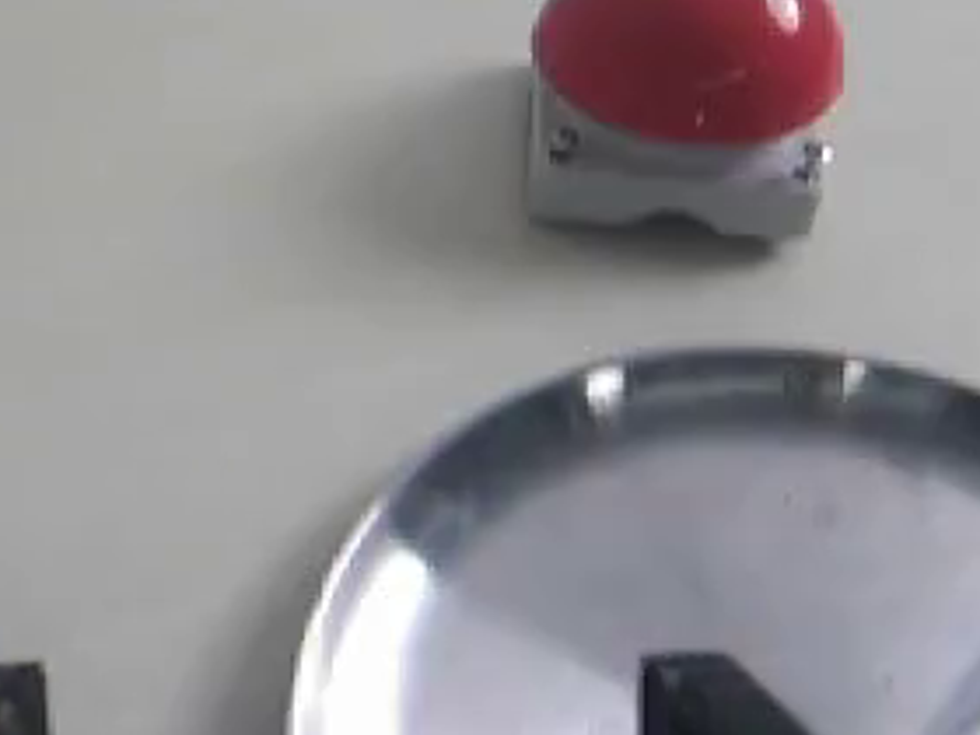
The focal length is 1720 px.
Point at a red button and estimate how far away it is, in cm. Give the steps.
Location: (694, 36)
Endpoints: (537, 35), (838, 35)
Span in the image = 838 - 537 = 301 px
Actual span ≈ 8.7 cm
Depth = focal length * actual span / span in the image = 1720 * 8.7 / 301 = 49.7 cm
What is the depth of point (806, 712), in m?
0.408
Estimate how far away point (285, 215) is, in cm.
51.7
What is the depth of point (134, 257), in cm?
50.0
